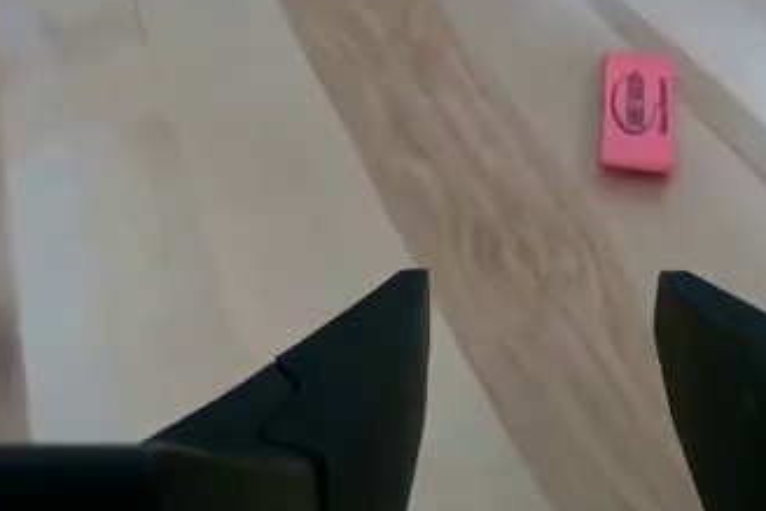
- How wide is the pink eraser where the fingers would close on it?
- 0.019 m
- i need the depth for the pink eraser
- 0.196 m
